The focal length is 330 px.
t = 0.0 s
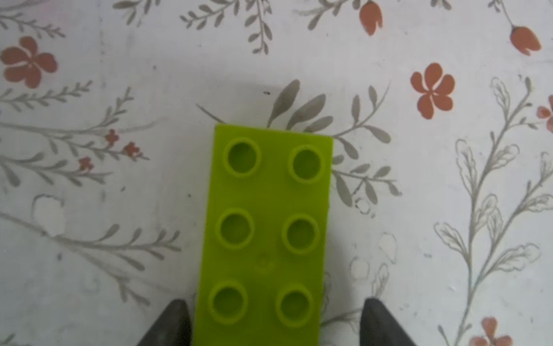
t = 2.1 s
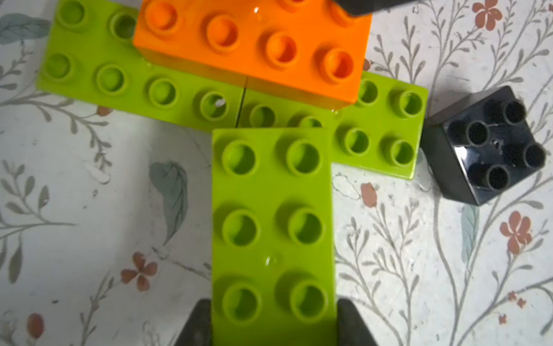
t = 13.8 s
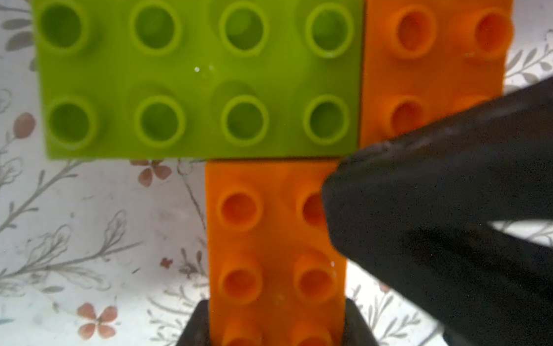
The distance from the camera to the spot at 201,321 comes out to 3.5 inches.
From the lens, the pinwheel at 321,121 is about 2.5 inches away.
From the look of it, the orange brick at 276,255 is 2.9 inches from the camera.
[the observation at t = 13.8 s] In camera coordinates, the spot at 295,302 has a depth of 3.0 inches.
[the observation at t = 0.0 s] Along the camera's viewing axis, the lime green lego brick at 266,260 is 3.2 inches out.
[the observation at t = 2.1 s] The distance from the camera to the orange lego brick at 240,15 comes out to 3.5 inches.
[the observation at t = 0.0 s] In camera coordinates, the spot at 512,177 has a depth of 4.2 inches.
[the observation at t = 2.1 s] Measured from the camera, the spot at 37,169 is 4.6 inches away.
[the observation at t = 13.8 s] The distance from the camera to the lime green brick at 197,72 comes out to 2.4 inches.
